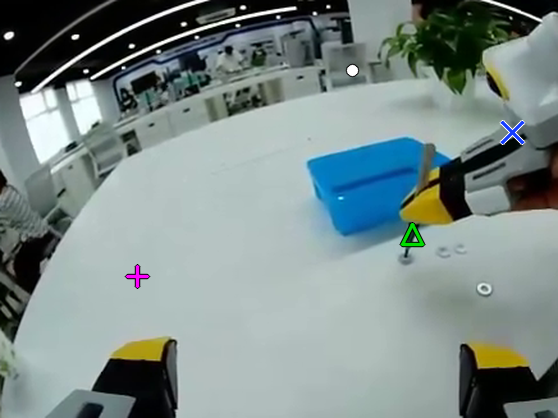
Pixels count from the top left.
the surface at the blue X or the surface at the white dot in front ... the surface at the blue X
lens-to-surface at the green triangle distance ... 224 millimeters
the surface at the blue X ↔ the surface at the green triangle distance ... 129 millimeters
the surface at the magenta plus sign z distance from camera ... 331 millimeters
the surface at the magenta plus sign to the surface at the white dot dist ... 2918 millimeters
